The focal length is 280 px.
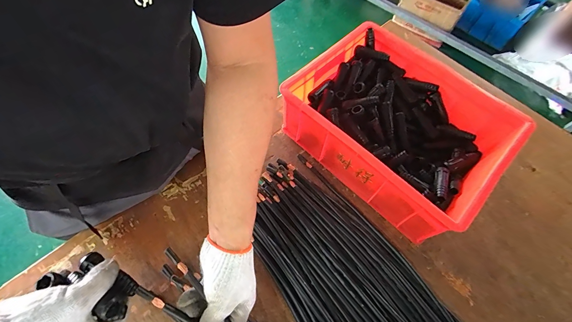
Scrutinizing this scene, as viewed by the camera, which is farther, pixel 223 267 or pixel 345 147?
pixel 345 147

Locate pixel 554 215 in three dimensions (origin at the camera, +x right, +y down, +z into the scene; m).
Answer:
(0.568, 0.114, 0.591)

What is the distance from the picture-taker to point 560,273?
0.533 meters

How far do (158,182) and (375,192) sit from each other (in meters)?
0.409

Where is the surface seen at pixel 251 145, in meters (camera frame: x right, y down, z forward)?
(-0.044, -0.020, 0.352)

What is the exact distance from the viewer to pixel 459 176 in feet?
1.774

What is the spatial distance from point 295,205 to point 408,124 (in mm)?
309

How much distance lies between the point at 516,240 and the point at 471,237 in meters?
0.087

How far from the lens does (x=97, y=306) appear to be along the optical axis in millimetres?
322

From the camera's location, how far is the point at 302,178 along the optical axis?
23.60 inches

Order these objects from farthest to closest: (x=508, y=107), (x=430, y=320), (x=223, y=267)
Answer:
(x=508, y=107), (x=430, y=320), (x=223, y=267)

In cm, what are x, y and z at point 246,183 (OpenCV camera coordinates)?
(-5.2, 2.9, 36.2)

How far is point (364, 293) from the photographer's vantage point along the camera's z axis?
0.499m

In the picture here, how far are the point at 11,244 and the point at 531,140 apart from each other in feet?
6.809

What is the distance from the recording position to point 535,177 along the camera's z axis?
63.1 cm

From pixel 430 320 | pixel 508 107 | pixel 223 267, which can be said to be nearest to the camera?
pixel 223 267

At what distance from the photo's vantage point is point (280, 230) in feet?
1.787

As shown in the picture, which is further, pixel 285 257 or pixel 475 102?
pixel 475 102

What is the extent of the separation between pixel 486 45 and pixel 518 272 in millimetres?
1814

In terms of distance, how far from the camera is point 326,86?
0.621 m

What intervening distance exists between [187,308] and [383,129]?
0.481 meters

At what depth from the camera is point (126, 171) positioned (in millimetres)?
426
